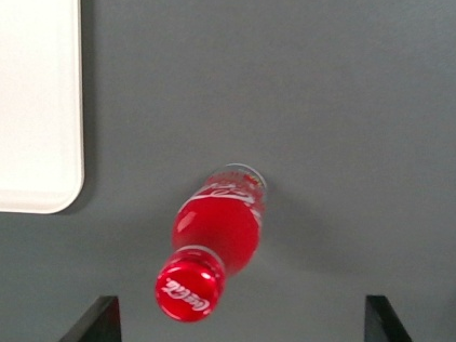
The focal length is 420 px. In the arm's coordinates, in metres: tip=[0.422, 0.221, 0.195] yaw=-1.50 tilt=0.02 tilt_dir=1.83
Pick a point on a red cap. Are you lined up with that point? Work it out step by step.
Red cap: at (190, 279)
Going straight down, the gripper lands at: (253, 225)
Error right in the image ≈ -0.024 m
Error up in the image ≈ -0.005 m
Image right, in the arm's axes = (cos(yaw), sin(yaw)) = (cos(-1.50), sin(-1.50)) = (0.071, -0.997)
Image up, in the arm's axes = (-sin(yaw), cos(yaw)) = (0.997, 0.071)
Move = error right · image right + error up · image up = -0.024 · (0.071, -0.997) + (-0.005) · (0.997, 0.071) = (-0.007, 0.024) m
Target = tip + move = (0.422, 0.221) + (-0.007, 0.024) = (0.415, 0.245) m
Distance to move = √((-0.007)² + 0.024²) = 0.025 m
Lined up (within 0.02 m)? 0.025 ≥ 0.02, so no
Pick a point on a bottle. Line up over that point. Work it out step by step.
Bottle: at (217, 225)
Going straight down, the gripper lands at: (253, 225)
Error right in the image ≈ -0.019 m
Error up in the image ≈ 0.005 m
Image right, in the arm's axes = (cos(yaw), sin(yaw)) = (cos(-1.50), sin(-1.50)) = (0.071, -0.997)
Image up, in the arm's axes = (-sin(yaw), cos(yaw)) = (0.997, 0.071)
Move = error right · image right + error up · image up = -0.019 · (0.071, -0.997) + 0.005 · (0.997, 0.071) = (0.004, 0.019) m
Target = tip + move = (0.422, 0.221) + (0.004, 0.019) = (0.426, 0.240) m
Distance to move = √(0.004² + 0.019²) = 0.019 m
Lined up before moving (within 0.02 m)? 0.019 < 0.02, so yes
